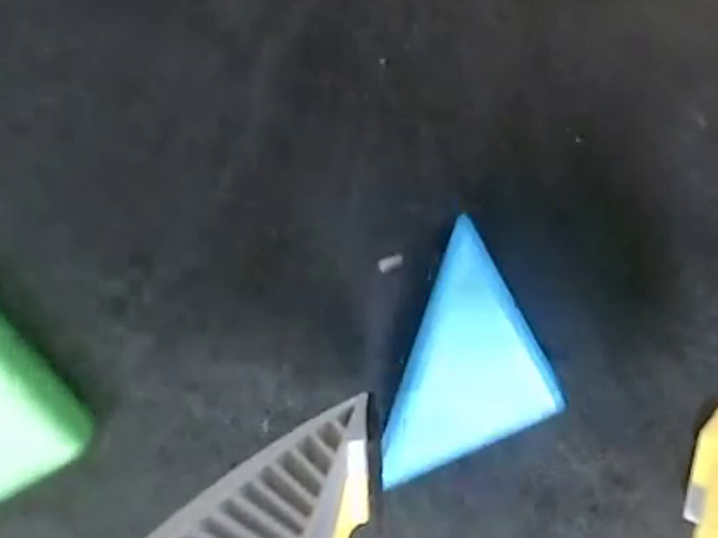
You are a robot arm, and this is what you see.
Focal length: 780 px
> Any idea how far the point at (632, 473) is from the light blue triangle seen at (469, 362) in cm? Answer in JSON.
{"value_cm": 4.2}
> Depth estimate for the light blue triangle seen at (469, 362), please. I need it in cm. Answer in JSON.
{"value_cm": 12.0}
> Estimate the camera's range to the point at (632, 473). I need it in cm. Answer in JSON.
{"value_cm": 13.8}
